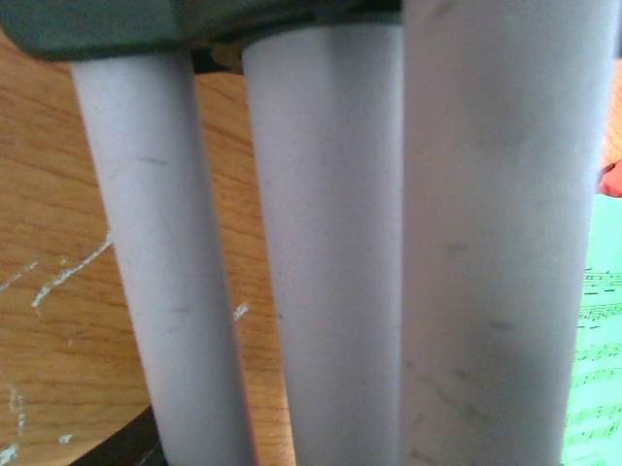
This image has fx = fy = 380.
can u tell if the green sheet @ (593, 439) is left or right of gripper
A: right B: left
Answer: A
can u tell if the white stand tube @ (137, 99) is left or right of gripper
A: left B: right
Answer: A
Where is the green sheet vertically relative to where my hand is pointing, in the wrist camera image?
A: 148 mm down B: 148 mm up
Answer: A
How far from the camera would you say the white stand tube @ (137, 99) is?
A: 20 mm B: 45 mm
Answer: B
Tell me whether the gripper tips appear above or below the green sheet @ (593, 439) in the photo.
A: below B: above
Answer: B
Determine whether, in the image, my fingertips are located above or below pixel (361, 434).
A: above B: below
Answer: A
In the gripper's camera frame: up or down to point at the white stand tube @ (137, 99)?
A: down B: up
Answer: B
